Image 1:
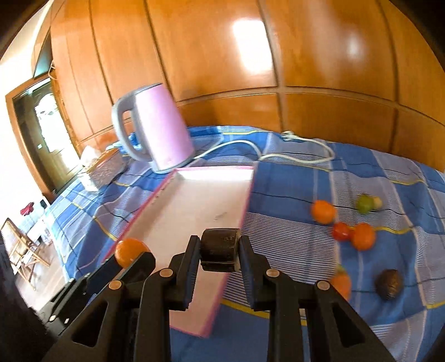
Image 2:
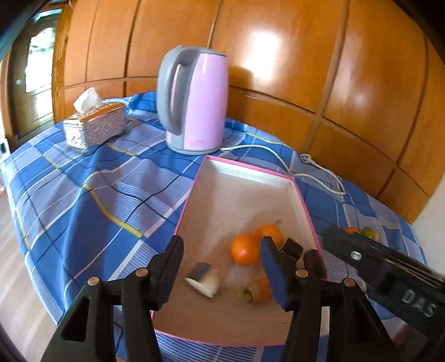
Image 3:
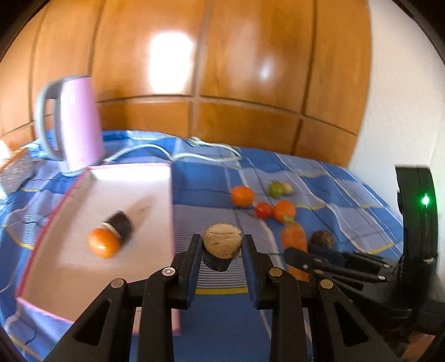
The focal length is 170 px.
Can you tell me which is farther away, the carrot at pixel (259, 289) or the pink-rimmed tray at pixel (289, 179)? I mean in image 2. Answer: The pink-rimmed tray.
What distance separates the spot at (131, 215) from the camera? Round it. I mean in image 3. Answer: About 23 cm.
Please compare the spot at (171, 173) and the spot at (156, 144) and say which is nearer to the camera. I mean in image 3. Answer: The spot at (171, 173).
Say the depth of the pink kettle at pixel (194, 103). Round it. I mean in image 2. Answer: About 31 cm.
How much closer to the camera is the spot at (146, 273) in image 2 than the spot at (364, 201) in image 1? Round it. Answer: 14 cm.
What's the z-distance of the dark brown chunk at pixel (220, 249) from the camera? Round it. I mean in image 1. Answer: About 11 cm.
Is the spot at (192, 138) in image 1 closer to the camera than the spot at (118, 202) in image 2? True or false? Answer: False.
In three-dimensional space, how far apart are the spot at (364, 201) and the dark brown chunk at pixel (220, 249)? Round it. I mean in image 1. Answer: About 26 cm.
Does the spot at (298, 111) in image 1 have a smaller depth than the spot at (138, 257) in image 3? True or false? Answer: False.
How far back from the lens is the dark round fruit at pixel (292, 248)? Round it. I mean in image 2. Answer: About 19 cm.
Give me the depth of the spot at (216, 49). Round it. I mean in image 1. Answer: About 38 cm.
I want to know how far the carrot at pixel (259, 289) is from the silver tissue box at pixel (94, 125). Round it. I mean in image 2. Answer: About 47 cm.
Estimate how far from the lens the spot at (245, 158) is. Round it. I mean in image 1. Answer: About 39 cm.
